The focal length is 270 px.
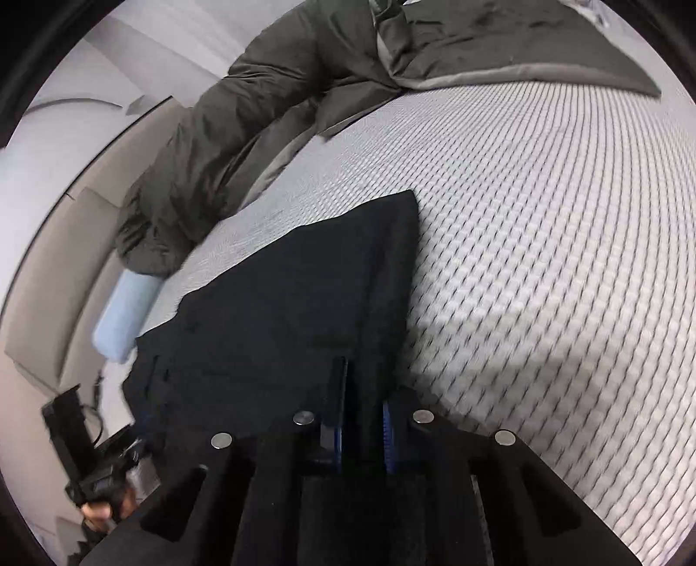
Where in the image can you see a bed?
(544,261)

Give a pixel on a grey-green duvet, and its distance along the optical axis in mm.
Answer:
[244,131], 455 mm

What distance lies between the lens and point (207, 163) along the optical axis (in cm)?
46.5

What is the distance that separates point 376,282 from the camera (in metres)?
0.152

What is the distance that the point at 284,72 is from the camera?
42.7cm

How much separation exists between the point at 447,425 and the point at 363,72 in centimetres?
53.5

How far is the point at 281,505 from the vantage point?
44mm

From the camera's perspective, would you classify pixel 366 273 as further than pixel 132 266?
No

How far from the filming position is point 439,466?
0.057 meters

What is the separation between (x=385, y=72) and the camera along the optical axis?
0.333 meters

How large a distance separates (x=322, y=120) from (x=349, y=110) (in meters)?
0.073

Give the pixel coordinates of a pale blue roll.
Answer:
(124,314)

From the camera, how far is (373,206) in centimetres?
18.8

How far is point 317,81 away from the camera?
0.447m

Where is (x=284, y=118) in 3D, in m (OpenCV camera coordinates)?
(-0.160, -0.371, 0.453)

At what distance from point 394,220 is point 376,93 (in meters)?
0.328

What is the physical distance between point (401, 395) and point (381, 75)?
1.571 feet

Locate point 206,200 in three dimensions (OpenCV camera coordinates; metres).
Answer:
(-0.373, -0.226, 0.536)

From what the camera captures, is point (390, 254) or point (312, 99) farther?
point (312, 99)
